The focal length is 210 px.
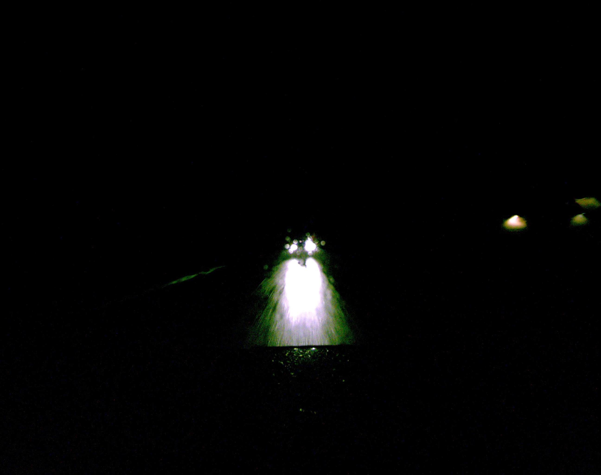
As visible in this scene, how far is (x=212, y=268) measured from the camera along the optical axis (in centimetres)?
1195

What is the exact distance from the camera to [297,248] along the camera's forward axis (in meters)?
18.7

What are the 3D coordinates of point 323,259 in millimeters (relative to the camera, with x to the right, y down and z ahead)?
(1674, 1494, 16243)

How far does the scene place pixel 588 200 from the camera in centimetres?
6303

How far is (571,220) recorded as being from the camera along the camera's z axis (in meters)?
47.4

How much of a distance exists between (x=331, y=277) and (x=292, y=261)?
6.72 meters

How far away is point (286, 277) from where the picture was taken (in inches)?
361

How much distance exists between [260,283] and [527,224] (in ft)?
217

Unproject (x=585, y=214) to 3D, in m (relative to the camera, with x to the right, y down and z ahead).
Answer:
(63.51, -5.57, 47.29)

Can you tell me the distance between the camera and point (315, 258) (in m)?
17.0

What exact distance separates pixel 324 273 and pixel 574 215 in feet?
234

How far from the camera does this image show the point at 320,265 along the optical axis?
41.9 ft

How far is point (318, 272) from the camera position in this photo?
10.2m

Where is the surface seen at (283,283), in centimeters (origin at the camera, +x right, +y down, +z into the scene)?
(-68, 164, 790)

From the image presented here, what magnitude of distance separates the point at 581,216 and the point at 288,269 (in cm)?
7325

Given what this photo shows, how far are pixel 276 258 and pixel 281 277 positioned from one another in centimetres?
951

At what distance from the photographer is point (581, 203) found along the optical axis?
6438cm
